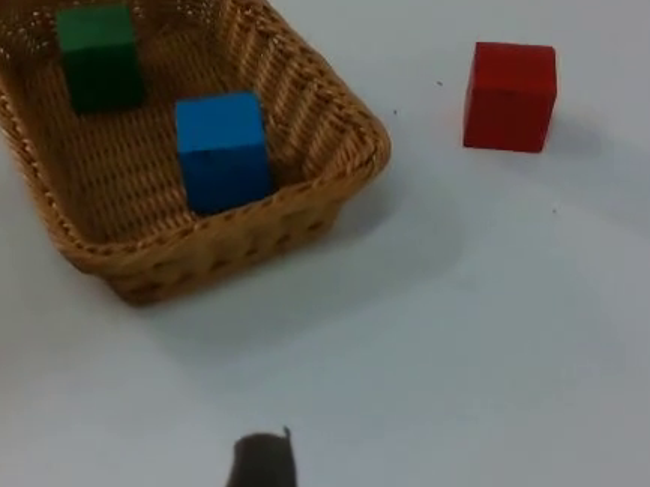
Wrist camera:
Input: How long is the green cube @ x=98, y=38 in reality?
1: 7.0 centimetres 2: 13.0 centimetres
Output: 1
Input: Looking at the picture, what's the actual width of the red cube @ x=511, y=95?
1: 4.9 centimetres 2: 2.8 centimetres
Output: 1
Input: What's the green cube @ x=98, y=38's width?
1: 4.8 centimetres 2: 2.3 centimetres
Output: 1
